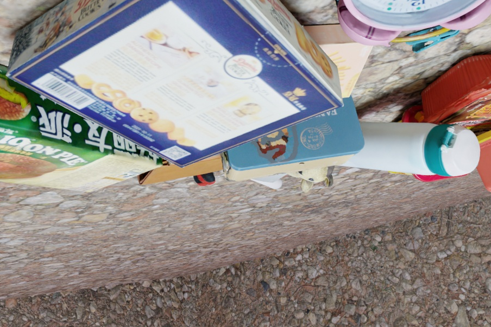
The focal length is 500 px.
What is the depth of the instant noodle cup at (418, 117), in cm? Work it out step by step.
Endpoints: (406, 110), (434, 181)
Physical size ≈ 12.2 cm
Size in pixels = sqrt((434 - 406)^2 + (181 - 110)^2) = 76 px
Distance from the camera = focal length * physical size / size in pixels = 500 * 12.2 / 76 = 80.3 cm
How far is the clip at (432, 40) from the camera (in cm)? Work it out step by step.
Endpoints: (413, 51), (458, 30)
Physical size ≈ 5.2 cm
Size in pixels = sqrt((458 - 413)^2 + (51 - 30)^2) = 50 px
Distance from the camera = focal length * physical size / size in pixels = 500 * 5.2 / 50 = 52.0 cm
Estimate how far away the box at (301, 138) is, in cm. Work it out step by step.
Endpoints: (227, 178), (358, 119)
Physical size ≈ 17.8 cm
Size in pixels = sqrt((358 - 227)^2 + (178 - 119)^2) = 144 px
Distance from the camera = focal length * physical size / size in pixels = 500 * 17.8 / 144 = 61.8 cm
